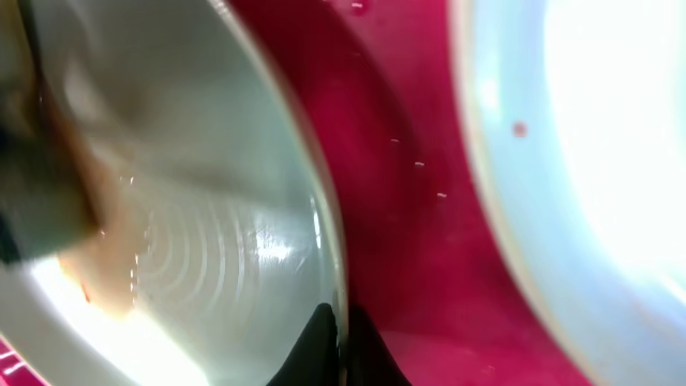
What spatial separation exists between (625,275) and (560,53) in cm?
4.6

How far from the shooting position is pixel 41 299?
15.3cm

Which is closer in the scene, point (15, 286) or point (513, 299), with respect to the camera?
point (513, 299)

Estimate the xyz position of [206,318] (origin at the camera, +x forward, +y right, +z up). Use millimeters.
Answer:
(121, -47, -44)

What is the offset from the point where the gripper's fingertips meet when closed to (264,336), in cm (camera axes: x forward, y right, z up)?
(1.8, -2.4, -1.2)

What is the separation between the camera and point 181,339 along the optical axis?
0.13m

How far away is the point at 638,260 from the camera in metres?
0.07

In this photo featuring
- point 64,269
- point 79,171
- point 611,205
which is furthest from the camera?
point 64,269

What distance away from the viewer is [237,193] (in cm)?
9.8

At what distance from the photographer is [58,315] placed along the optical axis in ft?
0.51

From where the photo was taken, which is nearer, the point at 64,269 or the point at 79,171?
the point at 79,171

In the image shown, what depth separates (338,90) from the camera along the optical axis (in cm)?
7.8

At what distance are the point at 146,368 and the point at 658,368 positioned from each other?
0.17 m

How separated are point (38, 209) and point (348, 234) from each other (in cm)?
12.3

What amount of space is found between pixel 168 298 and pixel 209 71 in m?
0.08

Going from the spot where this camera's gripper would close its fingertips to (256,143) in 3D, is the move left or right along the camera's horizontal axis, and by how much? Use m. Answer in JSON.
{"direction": "left", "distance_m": 0.021}

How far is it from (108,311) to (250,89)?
119 millimetres

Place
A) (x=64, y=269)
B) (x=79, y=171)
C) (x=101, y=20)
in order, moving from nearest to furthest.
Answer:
(x=101, y=20) → (x=79, y=171) → (x=64, y=269)

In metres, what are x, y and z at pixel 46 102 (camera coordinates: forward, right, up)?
(0.115, -0.098, 0.030)

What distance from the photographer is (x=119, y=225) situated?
124mm

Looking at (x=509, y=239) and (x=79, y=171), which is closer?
(x=509, y=239)

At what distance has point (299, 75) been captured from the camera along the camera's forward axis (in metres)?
0.08

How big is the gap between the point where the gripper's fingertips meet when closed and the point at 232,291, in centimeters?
3.9

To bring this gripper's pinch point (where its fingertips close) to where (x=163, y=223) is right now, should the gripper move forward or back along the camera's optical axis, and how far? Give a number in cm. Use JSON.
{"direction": "forward", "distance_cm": 2.0}

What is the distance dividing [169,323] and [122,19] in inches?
4.04

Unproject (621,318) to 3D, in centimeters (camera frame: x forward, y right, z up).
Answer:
(7.2, 5.9, -2.7)

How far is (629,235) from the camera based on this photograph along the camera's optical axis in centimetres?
6.6
